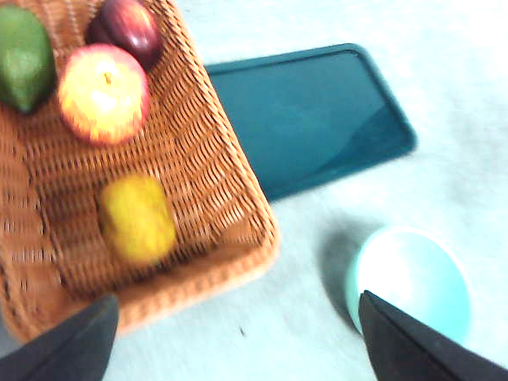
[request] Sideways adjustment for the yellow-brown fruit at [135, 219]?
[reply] Probably 8 centimetres to the left.
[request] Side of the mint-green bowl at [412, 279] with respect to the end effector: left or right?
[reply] Right, as far as I can tell.
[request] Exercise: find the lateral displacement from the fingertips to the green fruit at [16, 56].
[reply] For the green fruit at [16, 56]: 17 centimetres to the left.
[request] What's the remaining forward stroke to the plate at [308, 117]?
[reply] Around 35 centimetres to go.
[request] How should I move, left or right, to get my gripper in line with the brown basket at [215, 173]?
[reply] I'm going with left.
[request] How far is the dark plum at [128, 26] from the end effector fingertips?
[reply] 28 centimetres.
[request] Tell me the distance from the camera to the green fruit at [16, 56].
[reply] Close to 30 centimetres.
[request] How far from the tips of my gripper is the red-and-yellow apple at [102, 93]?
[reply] I estimate 23 centimetres.
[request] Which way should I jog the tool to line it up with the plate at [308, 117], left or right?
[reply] The answer is right.
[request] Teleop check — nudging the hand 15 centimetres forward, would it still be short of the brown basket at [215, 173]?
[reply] yes
